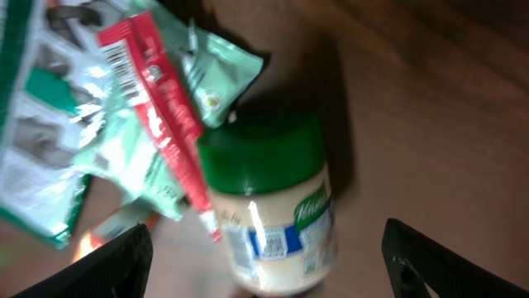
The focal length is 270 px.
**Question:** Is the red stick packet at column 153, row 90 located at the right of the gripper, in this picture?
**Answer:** no

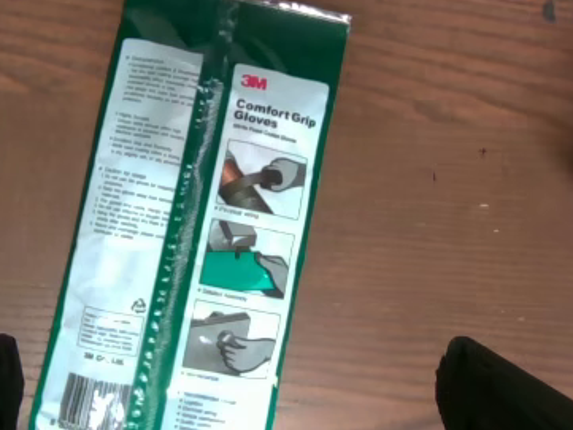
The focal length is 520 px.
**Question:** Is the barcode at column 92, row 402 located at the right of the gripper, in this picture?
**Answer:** no

